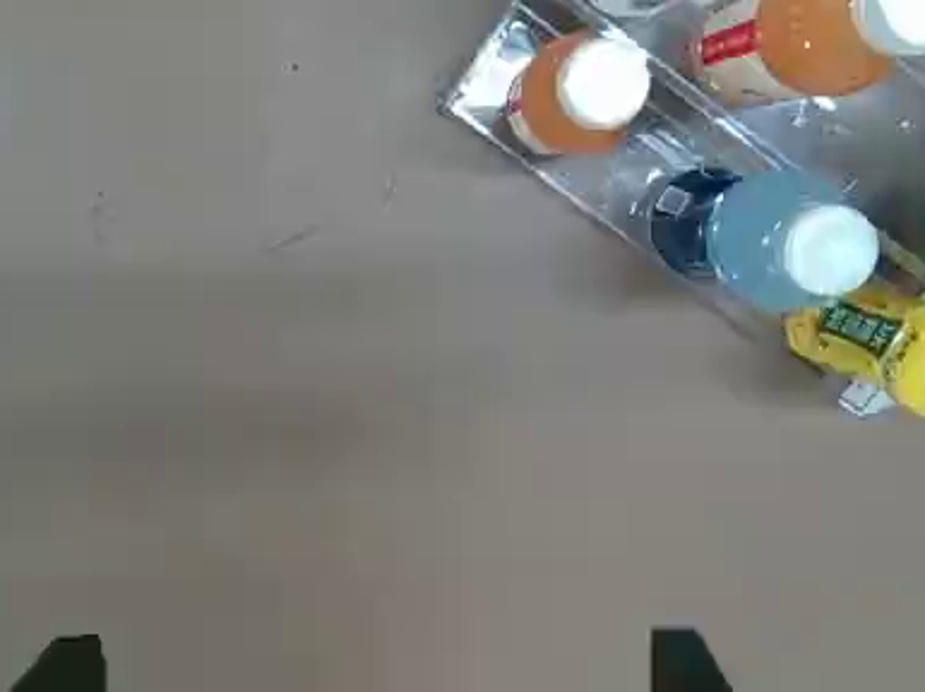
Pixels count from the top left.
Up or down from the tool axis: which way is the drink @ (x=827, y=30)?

up

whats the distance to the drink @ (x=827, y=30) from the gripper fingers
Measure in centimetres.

30.2 cm

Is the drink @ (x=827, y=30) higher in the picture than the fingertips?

yes

